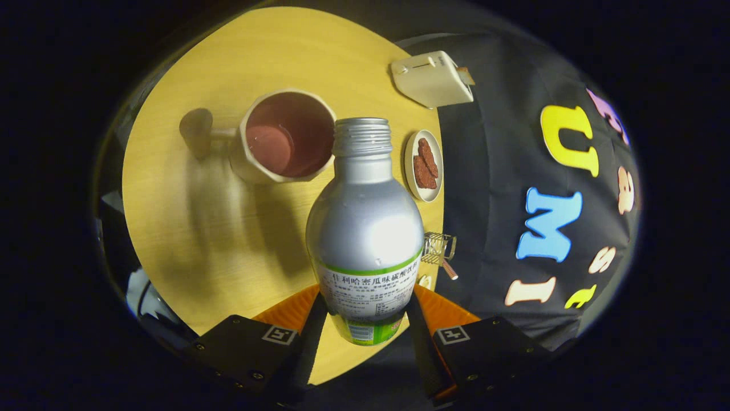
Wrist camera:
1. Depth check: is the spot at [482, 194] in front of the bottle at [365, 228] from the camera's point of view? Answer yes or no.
No.
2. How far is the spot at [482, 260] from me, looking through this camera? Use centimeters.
Roughly 67.3 cm.
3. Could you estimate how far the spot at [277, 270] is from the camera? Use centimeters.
Roughly 24.3 cm.
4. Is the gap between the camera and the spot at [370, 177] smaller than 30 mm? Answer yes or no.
No.
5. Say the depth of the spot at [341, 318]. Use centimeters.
Roughly 10.7 cm.
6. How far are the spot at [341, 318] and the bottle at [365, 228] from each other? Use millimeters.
Roughly 82 mm.
